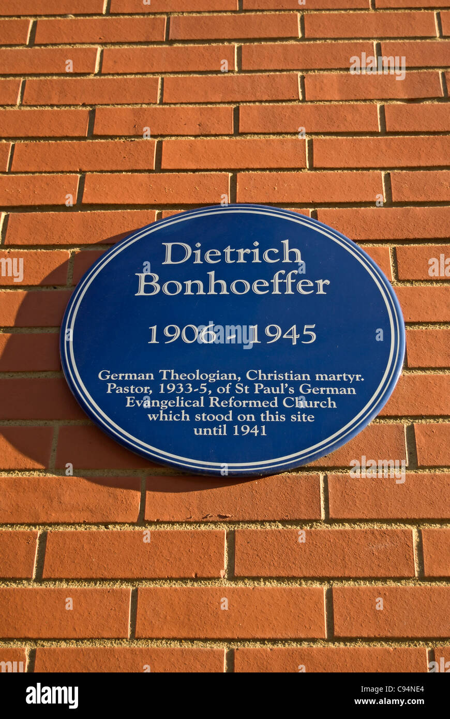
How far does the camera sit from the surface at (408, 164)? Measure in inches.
54.8 inches
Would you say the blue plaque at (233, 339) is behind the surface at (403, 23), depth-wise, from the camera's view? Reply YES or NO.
NO
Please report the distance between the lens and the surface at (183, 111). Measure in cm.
144.2 centimeters
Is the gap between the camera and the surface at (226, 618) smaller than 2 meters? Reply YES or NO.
YES
